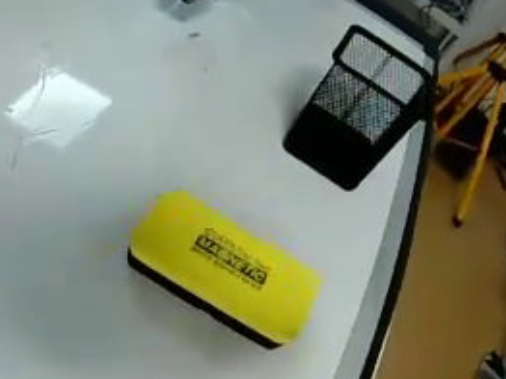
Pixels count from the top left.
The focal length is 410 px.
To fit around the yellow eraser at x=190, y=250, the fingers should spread 0.051 m.
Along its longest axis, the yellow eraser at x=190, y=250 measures 0.108 m.
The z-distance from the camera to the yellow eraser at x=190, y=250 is 0.227 m.
